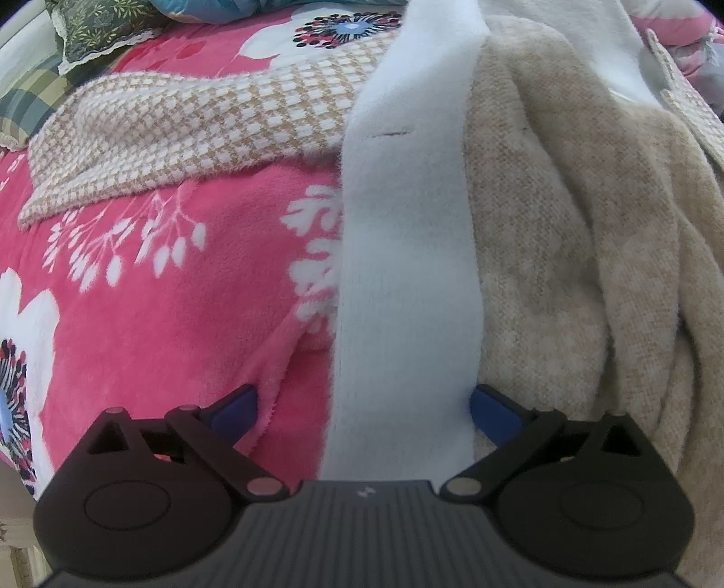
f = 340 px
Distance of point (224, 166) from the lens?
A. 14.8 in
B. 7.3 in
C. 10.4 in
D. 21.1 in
B
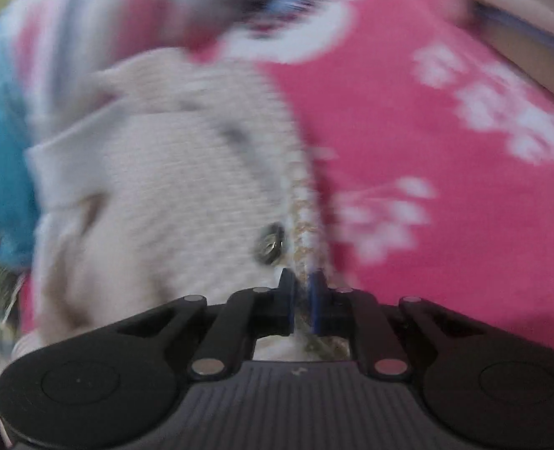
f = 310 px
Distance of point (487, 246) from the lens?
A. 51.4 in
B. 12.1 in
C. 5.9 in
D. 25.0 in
C
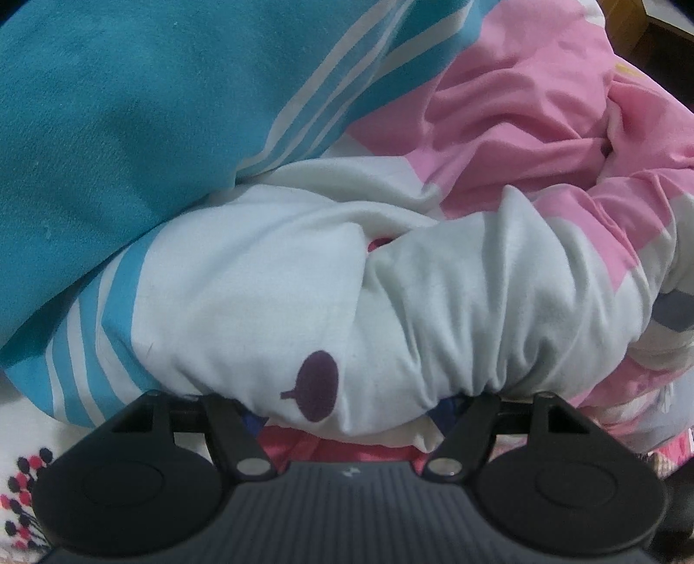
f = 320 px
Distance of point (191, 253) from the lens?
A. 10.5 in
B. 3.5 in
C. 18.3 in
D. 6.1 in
B
